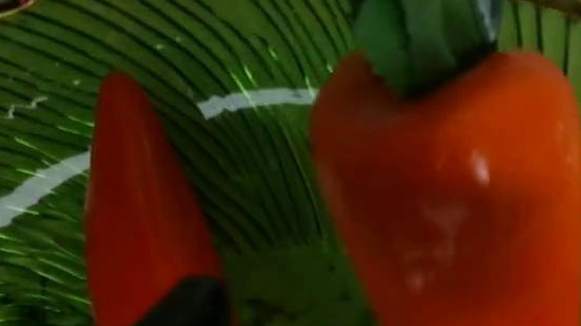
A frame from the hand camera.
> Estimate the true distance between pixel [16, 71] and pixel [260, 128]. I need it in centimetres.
Around 5 cm.
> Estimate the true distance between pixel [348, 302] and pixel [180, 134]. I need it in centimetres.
Around 5 cm.
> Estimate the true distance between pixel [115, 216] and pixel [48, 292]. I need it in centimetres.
Around 3 cm.
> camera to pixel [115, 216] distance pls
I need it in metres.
0.20 m or so.
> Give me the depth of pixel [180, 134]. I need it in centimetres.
21 cm.
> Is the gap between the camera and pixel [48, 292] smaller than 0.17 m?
no
